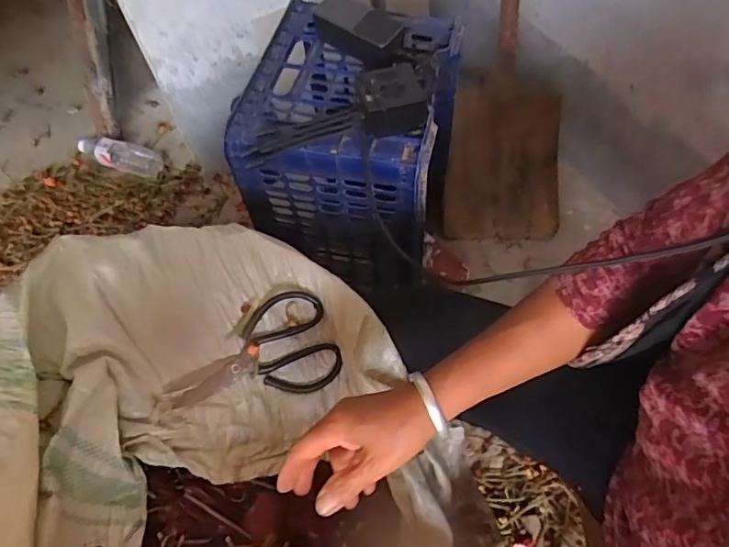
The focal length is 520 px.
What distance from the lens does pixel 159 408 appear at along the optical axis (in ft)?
1.939

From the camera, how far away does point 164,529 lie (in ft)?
1.878

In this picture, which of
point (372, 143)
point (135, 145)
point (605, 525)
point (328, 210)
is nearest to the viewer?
point (605, 525)

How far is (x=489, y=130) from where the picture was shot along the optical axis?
1.090 meters

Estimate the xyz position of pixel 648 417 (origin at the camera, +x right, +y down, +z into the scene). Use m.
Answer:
(0.205, 0.104, 0.379)

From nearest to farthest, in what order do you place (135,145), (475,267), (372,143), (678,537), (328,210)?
(678,537) → (372,143) → (328,210) → (475,267) → (135,145)

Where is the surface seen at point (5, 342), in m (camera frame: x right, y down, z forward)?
(-0.378, 0.073, 0.553)

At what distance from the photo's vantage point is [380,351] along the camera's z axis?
24.24 inches

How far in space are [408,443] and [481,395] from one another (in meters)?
0.073

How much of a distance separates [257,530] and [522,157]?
875 mm

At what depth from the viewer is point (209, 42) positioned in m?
1.018

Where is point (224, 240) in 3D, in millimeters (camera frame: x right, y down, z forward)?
(-174, -42, 651)

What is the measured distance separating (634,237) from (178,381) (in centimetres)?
48.7

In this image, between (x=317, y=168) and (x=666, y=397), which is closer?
(x=666, y=397)

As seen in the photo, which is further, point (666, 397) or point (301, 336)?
point (301, 336)

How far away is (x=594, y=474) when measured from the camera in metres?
0.554

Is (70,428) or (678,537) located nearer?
(678,537)

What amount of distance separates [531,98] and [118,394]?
0.935 metres

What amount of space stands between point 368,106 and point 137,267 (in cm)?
33.3

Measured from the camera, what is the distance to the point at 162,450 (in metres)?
0.568

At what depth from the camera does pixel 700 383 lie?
0.314 metres

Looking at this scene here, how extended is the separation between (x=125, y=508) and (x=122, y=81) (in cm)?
122.7

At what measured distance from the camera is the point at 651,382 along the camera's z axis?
0.363 metres
